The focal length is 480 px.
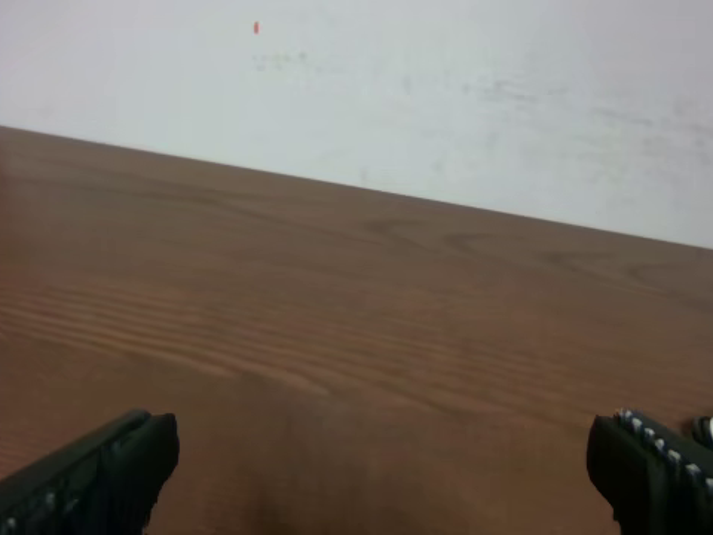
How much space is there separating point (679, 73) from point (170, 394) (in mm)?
586

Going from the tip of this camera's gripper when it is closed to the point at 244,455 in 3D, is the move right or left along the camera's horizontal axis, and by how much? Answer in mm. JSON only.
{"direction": "left", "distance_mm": 68}

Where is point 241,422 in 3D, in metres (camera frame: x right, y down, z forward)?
(-0.069, 0.094, 0.296)

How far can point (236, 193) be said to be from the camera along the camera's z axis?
56.5 cm

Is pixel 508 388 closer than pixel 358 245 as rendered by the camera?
Yes

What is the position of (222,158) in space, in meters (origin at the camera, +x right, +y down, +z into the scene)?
(-0.172, -0.140, 0.630)

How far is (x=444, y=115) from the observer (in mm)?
562

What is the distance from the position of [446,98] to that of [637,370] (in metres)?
0.352

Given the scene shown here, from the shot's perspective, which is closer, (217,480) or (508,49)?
(217,480)

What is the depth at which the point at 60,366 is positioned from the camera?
32.0 centimetres

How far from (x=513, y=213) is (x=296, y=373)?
0.394 metres

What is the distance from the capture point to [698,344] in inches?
16.37

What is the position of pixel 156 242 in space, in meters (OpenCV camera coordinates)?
(-0.184, -0.023, 0.457)

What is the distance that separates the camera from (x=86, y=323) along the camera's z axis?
1.168ft

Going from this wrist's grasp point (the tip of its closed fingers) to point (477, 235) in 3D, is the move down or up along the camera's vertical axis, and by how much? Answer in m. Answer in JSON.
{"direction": "up", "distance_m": 0.070}

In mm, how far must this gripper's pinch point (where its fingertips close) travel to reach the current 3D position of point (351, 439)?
211

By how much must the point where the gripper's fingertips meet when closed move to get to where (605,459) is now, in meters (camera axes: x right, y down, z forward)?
(0.046, 0.006, 0.000)

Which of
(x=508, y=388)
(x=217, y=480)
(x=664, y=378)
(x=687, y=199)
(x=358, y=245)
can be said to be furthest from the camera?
(x=687, y=199)

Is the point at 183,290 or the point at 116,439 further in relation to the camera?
the point at 183,290

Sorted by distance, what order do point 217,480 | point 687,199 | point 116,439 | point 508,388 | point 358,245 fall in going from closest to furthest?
point 116,439, point 217,480, point 508,388, point 358,245, point 687,199

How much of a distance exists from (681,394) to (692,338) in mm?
95

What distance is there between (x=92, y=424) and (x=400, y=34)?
46.7cm

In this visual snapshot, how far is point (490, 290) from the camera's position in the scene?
45.3cm

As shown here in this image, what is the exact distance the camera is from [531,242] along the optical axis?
0.545m

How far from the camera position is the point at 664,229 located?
0.591 meters

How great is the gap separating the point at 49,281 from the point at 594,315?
0.467 meters

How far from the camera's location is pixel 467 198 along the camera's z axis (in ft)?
1.996
